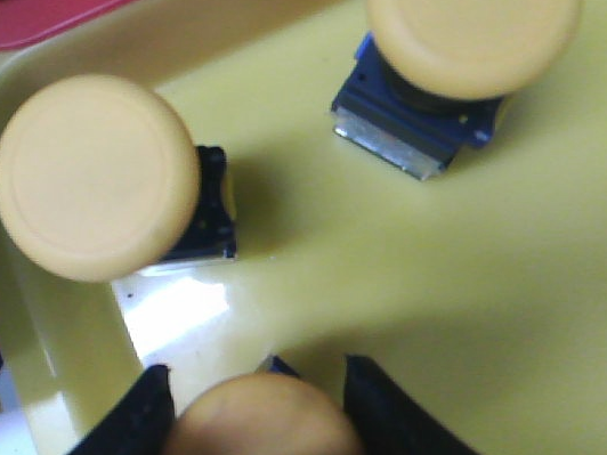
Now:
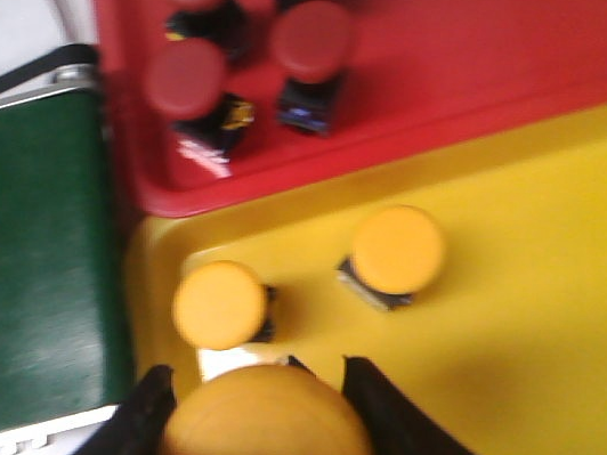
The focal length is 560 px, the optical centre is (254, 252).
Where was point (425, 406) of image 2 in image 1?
[518, 331]
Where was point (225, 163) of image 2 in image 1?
out of view
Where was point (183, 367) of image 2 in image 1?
[77, 325]
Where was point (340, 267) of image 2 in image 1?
[344, 96]
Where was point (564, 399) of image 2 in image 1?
out of view
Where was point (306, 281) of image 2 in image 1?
[282, 144]
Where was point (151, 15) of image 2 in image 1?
out of view
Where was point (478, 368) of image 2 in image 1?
[605, 253]
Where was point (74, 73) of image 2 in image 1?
out of view
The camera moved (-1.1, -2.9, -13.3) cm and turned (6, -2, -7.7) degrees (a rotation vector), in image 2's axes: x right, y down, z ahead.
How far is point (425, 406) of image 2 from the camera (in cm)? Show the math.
In image 1: (518, 331)
Lens distortion: small
Without the rotation = (518, 331) rotated by (-6, 2, 7.7) degrees = (531, 432)
Parallax in x = 531 - 425 = 106 px
Pixels from centre = 531 - 254 = 277 px
Depth = (focal length * move right - pixels from centre * move ahead) / parallax = (560 * (-1.1) - 277 * (-13.3)) / 106 = (-616 - (-3684.1)) / 106 = 3068.1 / 106 = 28.9 cm
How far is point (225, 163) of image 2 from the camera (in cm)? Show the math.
In image 1: out of view, so can't triangulate
Estimated depth ≈ 31.9 cm
